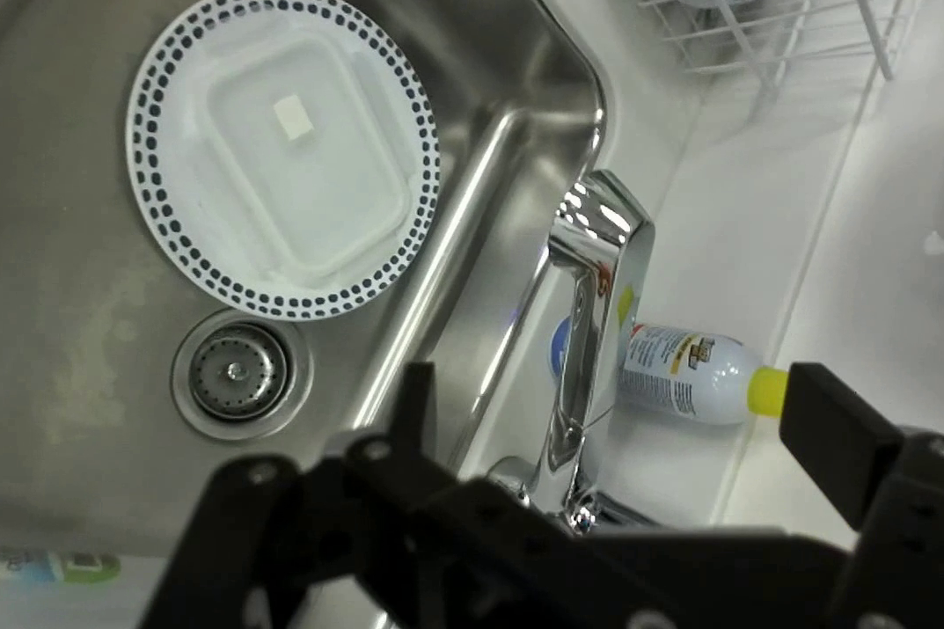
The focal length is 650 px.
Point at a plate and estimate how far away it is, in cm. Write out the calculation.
Position in the image: (283, 133)
Edges: (128, 157), (439, 157)
Size in pixels = 439 - 128 = 311 px
Real size ≈ 26.8 cm
Depth = focal length · real size / size in pixels = 650 · 26.8 / 311 = 56.0 cm
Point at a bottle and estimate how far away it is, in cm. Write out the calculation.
Position in the image: (694, 376)
Edges: (695, 419), (712, 334)
Size in pixels = √((712 - 695)² + (419 - 334)²) = 87 px
Real size ≈ 6.3 cm
Depth = focal length · real size / size in pixels = 650 · 6.3 / 87 = 47.1 cm
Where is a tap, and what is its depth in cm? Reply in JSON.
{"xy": [600, 238], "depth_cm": 33.7}
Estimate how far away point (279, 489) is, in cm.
10.3
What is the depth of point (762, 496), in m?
0.47
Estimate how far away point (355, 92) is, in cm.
55.7
